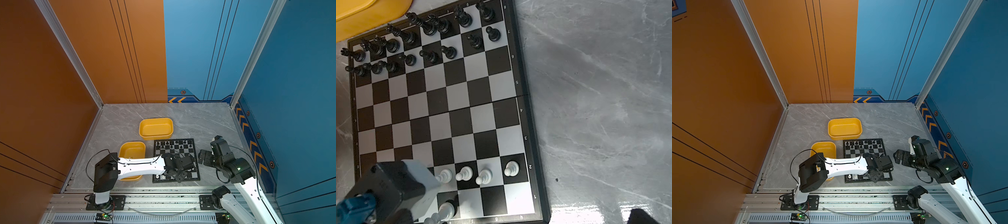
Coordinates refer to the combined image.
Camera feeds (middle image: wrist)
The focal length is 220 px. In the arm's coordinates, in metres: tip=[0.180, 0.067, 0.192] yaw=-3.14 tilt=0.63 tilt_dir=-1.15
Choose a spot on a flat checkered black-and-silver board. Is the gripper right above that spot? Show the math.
Flat checkered black-and-silver board: at (478, 94)
Spot straight below the gripper: (560, 153)
Offset right in the image ≈ -0.103 m
Offset up in the image ≈ 0.070 m
Image right, in the arm's axes = (cos(yaw), sin(yaw)) = (cos(-3.14), sin(-3.14)) = (-1.000, -0.002)
Image up, in the arm's axes = (-sin(yaw), cos(yaw)) = (0.002, -1.000)
Move = offset right × image right + offset up × image up = -0.103 × (-1.000, -0.002) + 0.070 × (0.002, -1.000) = (0.103, -0.070) m
Goal = tip + move = (0.180, 0.067) + (0.103, -0.070) = (0.283, -0.003) m
Length of the move = √(0.103² + (-0.070)²) = 0.125 m
Lined up (within 0.02 m)? 0.125 ≥ 0.02, so no
